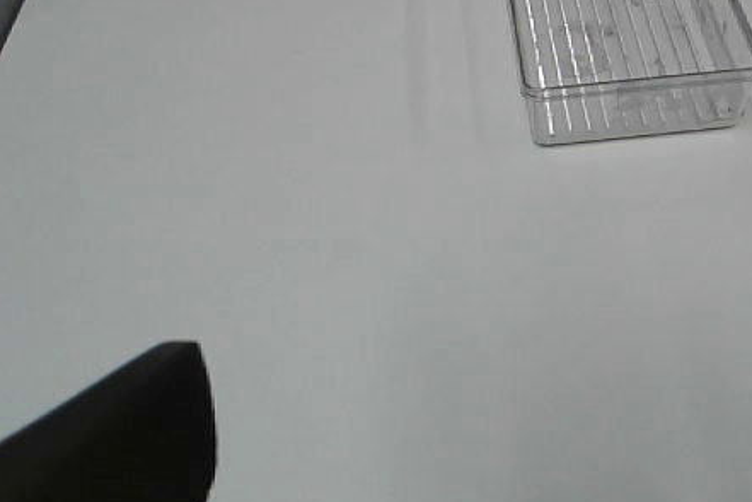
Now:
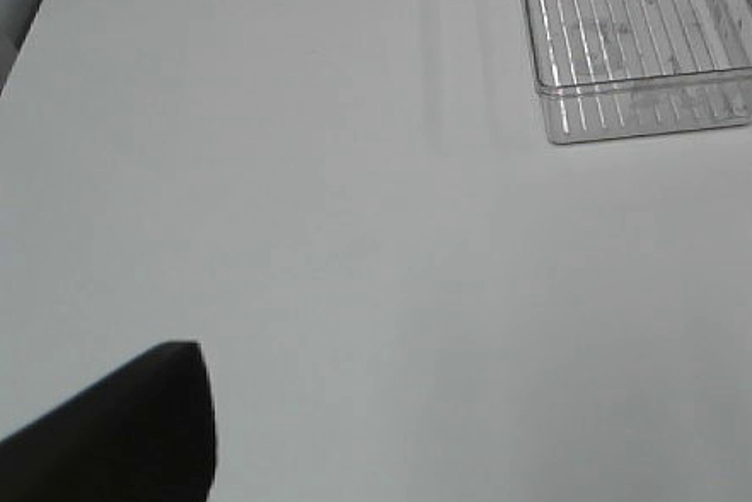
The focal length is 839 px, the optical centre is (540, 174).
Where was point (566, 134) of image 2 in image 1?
[552, 135]
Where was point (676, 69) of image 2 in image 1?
[661, 71]
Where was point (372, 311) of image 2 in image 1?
[357, 313]
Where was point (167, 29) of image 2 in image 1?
[151, 30]
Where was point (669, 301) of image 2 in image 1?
[654, 302]
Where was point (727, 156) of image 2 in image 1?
[712, 158]
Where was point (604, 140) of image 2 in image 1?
[590, 142]
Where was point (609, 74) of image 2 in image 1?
[595, 76]
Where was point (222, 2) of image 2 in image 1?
[206, 3]
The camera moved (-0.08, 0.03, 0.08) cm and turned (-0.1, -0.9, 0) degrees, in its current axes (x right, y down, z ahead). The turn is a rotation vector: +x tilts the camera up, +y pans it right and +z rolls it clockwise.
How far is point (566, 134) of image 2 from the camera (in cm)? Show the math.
In image 1: (552, 135)
Lens distortion: small
Without the rotation = (552, 135) rotated by (0.1, 0.9, 0) degrees = (565, 134)
Disparity in x = 565 - 566 = -1 px, too small to triangulate
Estimated depth ≈ 48.2 cm
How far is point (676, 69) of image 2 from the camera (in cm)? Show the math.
In image 1: (661, 71)
Lens distortion: small
Without the rotation = (661, 71) rotated by (0.1, 0.9, 0) degrees = (675, 69)
Disparity in x = 675 - 676 = -1 px, too small to triangulate
Estimated depth ≈ 52.2 cm
